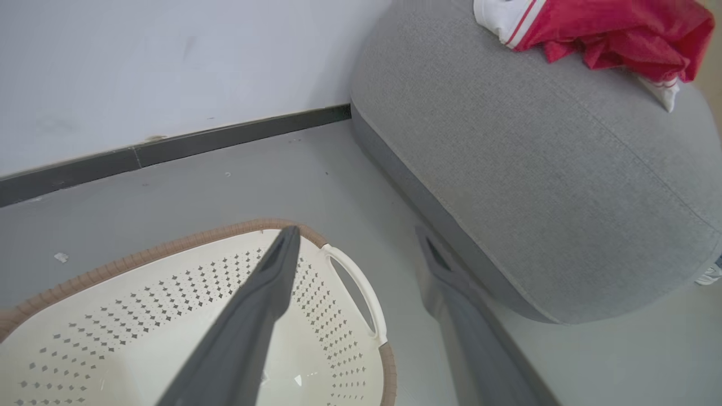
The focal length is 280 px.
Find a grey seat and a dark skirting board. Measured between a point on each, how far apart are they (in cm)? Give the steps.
Grey seat: pixel (536, 169), depth ≈ 32.6 cm
Dark skirting board: pixel (225, 137), depth ≈ 49.6 cm
Gap in the image plane ≈ 45.4 cm
Depth gap = 49.6 − 32.6 = 17.0 cm
Distance = √(gap in the image plane² + depth gap²) = √(45.4² + 17.0²) = 48.5 cm
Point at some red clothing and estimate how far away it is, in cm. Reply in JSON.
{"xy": [609, 30], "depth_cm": 26.9}
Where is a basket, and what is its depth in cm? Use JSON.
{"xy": [169, 304], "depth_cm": 29.9}
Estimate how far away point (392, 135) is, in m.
0.478
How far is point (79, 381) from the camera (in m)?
0.252
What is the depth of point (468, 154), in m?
0.382
